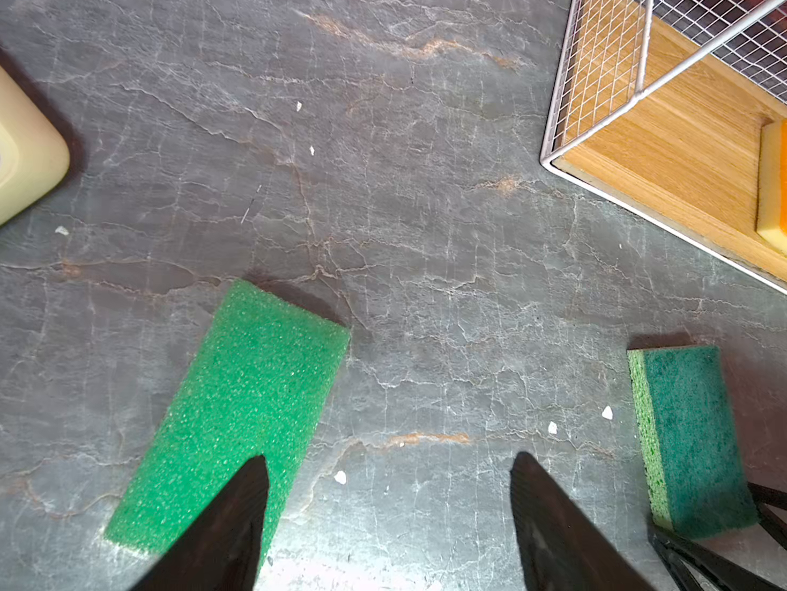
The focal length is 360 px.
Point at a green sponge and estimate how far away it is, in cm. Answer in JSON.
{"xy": [248, 403], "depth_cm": 17.7}
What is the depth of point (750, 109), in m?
0.358
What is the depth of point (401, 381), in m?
0.222
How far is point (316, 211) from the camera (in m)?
0.226
